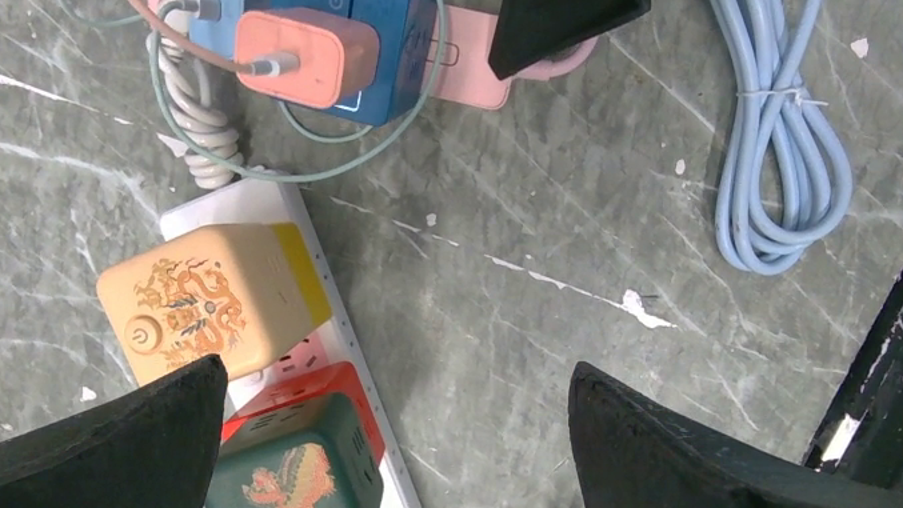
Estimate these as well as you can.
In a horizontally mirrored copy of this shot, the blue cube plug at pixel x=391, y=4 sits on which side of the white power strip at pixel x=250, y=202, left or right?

Left.

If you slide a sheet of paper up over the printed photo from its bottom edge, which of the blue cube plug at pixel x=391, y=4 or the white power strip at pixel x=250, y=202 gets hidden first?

The white power strip.

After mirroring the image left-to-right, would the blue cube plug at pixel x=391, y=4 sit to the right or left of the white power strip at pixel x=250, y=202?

Left.

